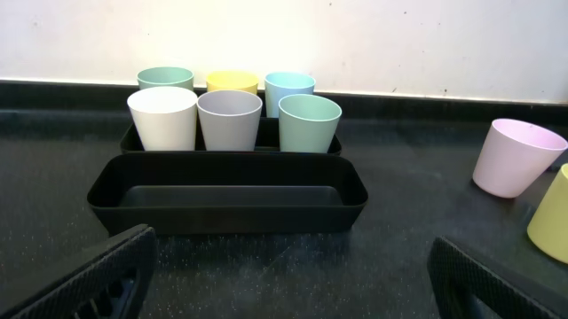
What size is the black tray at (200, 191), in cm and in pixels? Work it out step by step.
Physical span ≈ 26.0 cm
Opposite edges: (89, 193), (366, 193)
Span in pixels = 366 - 89 = 277 px
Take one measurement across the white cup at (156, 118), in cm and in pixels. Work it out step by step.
Physical span ≈ 6.5 cm
Opposite edges: (133, 118), (195, 118)
Span in pixels = 195 - 133 = 62 px
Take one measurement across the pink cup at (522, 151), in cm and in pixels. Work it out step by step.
Physical span ≈ 9.8 cm
Opposite edges: (505, 197), (533, 125)
Span in pixels = sqrt((533 - 505)^2 + (197 - 125)^2) = 77 px
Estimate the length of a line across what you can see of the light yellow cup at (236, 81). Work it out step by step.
Physical span ≈ 7.3 cm
Opposite edges: (206, 80), (257, 82)
Span in pixels = sqrt((257 - 206)^2 + (82 - 80)^2) = 51 px
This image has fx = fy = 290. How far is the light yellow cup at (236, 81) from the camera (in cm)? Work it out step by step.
Depth = focal length * physical span / span in pixels = 290 * 7.3 / 51 = 41.5 cm
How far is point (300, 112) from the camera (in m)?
0.376
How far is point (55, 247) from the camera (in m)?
0.254
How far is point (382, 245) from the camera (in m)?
0.287
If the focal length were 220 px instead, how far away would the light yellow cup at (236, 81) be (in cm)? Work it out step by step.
Depth = focal length * physical span / span in pixels = 220 * 7.3 / 51 = 31.5 cm
